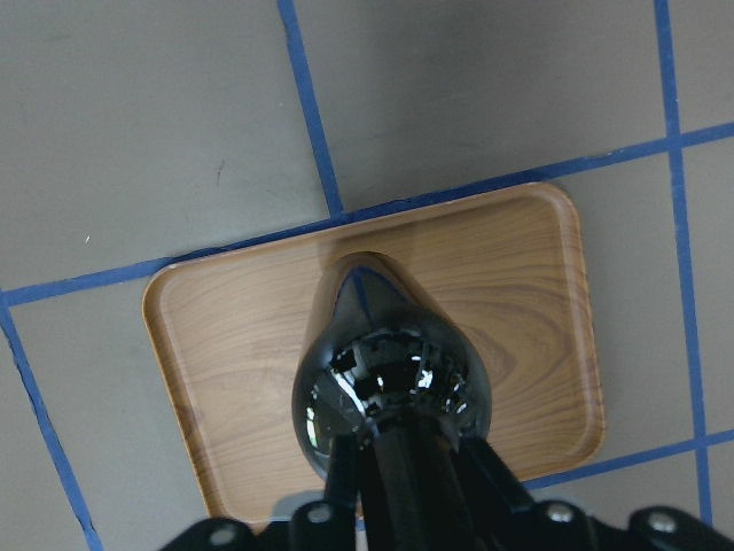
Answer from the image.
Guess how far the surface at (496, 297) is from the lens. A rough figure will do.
approx. 0.39 m
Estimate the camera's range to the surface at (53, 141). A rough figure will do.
approx. 0.35 m
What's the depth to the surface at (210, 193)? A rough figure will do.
approx. 0.36 m
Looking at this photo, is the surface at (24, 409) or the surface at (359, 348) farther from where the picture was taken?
the surface at (24, 409)
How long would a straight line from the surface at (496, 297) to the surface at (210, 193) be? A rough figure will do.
approx. 0.22 m
